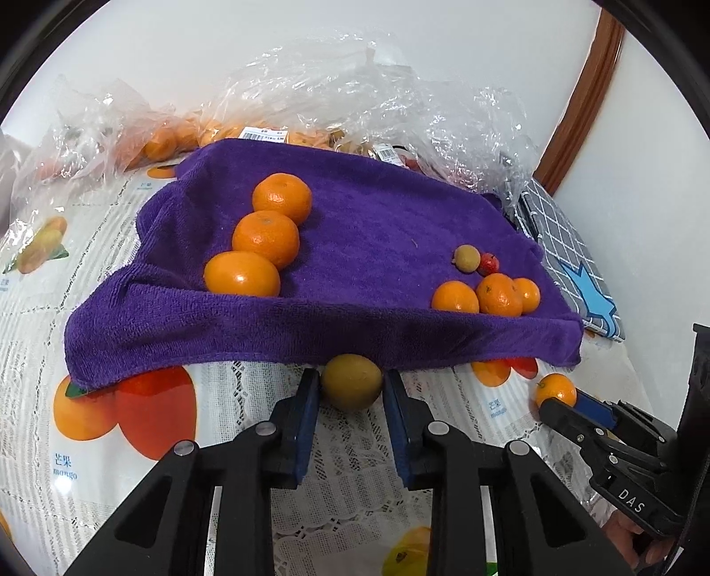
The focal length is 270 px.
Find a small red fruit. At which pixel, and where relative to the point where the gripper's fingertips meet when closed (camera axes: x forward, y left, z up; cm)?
(488, 265), offset (9.6, -12.7, 7.3)

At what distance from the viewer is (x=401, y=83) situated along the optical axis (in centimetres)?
29.4

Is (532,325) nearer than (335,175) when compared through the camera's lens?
Yes

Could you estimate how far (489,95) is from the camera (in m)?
0.22

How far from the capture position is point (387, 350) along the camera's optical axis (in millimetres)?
130

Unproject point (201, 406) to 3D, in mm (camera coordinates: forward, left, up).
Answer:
(103, 67, -44)

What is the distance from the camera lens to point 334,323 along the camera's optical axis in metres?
0.12

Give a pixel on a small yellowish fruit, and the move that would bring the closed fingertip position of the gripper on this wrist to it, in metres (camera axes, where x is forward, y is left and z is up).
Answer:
[467,258], offset (0.087, -0.101, 0.076)

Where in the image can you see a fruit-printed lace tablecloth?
(133, 421)

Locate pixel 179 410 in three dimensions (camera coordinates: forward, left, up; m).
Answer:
(0.097, 0.076, -0.046)

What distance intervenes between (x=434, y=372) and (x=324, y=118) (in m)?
0.33

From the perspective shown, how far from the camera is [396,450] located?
81mm

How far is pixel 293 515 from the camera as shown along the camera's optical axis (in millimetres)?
85

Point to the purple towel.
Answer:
(377, 222)

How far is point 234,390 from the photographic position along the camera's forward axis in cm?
11.4

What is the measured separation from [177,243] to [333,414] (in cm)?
12.4

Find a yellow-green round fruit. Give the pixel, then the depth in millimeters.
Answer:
(352, 381), 111 millimeters

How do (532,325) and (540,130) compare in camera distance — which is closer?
(532,325)

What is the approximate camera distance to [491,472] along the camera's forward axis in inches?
2.43

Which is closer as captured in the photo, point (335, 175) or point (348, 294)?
point (348, 294)

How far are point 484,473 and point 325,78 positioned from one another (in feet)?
1.37

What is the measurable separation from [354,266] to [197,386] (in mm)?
125
